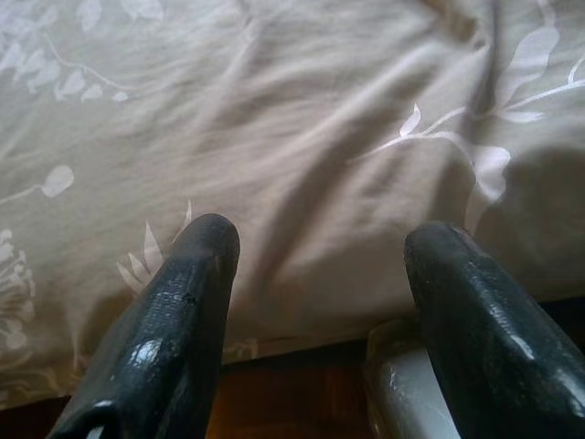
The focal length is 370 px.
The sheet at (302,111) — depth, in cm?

22

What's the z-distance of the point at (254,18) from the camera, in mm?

247

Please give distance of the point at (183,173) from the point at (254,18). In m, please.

0.12

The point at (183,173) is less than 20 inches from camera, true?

yes

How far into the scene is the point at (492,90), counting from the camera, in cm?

20

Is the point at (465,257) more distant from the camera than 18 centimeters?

no

